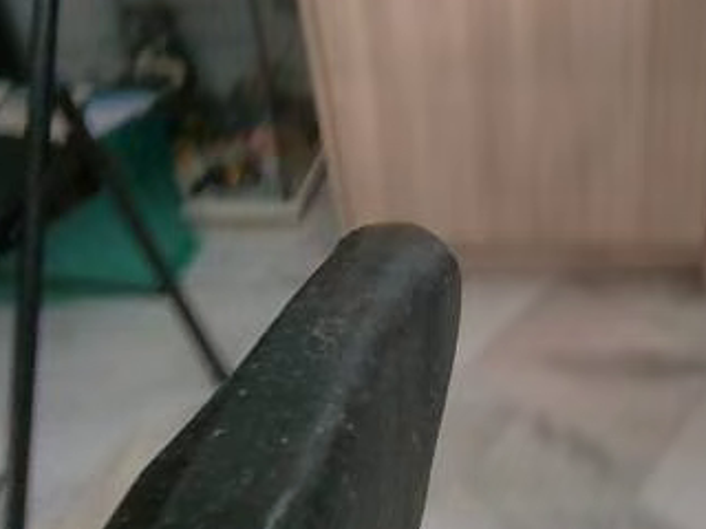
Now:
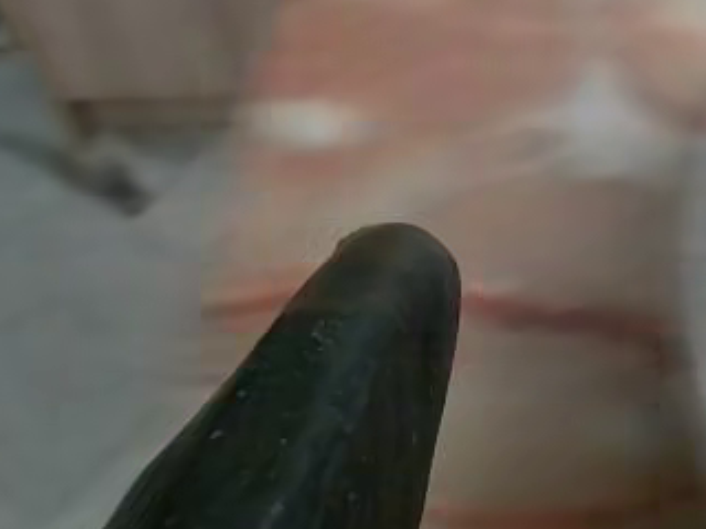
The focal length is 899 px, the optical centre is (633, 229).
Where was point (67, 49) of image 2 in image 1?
[370, 203]
